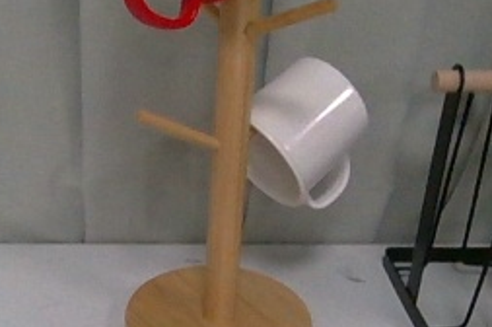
- If an outpainting tool extended the scene outward past the wooden mug tree, away from the cup, which border would grow, left or right?
- left
- Reading this photo left to right like a line of text, which comes first, the cup or the wooden mug tree?
- the wooden mug tree
